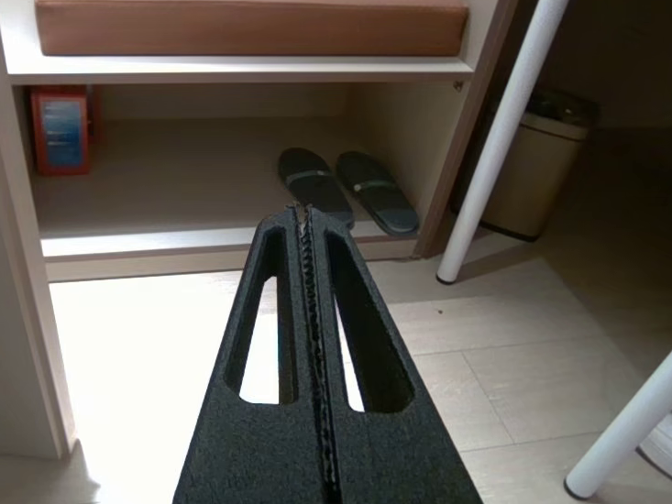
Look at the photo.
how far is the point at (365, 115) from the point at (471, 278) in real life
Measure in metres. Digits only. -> 0.464
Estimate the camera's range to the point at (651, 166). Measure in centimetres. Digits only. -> 177.9
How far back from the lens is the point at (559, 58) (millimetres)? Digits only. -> 1745
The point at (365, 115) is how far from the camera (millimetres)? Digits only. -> 1460
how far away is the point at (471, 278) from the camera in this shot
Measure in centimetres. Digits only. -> 129.9
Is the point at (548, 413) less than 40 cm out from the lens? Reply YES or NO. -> NO
